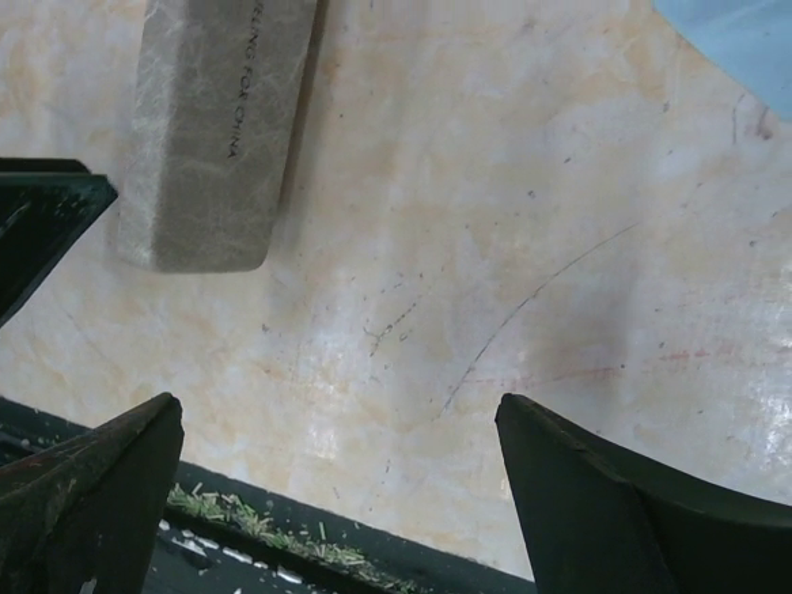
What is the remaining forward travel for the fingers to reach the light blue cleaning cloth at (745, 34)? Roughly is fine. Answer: That'd be 10cm.
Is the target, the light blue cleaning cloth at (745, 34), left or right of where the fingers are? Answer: I'm going with right.
